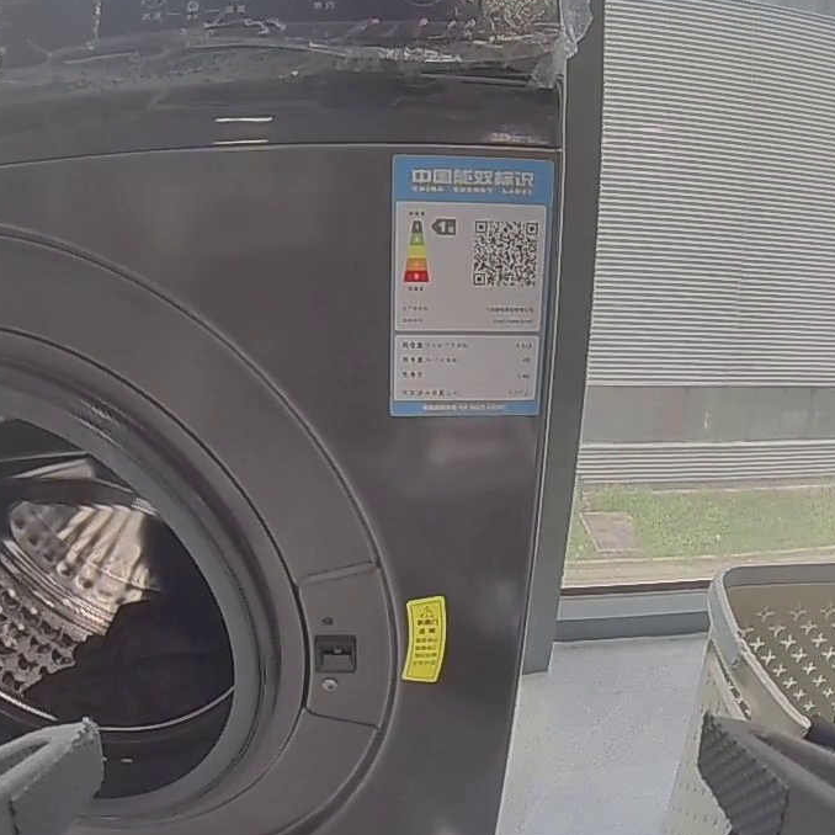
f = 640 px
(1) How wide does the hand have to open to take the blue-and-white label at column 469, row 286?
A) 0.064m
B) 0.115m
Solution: A
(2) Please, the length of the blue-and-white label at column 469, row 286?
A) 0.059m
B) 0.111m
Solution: B
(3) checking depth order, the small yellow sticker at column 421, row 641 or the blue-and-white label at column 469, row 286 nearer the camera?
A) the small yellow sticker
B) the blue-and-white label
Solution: B
